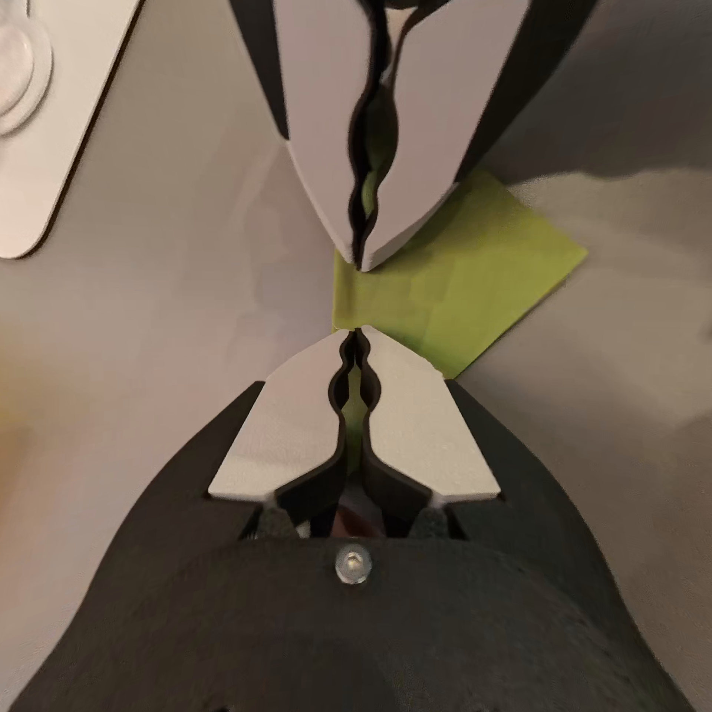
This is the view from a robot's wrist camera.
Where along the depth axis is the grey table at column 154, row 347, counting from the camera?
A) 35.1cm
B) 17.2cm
B) 17.2cm
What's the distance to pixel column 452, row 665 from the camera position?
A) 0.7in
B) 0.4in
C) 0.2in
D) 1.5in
D) 1.5in
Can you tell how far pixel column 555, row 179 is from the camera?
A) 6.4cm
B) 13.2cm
B) 13.2cm
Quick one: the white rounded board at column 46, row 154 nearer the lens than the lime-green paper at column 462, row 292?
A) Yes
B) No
B) No
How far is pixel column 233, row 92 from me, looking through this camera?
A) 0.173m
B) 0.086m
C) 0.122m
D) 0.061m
A) 0.173m
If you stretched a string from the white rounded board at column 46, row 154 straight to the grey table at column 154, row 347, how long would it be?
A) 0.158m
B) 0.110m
A) 0.158m
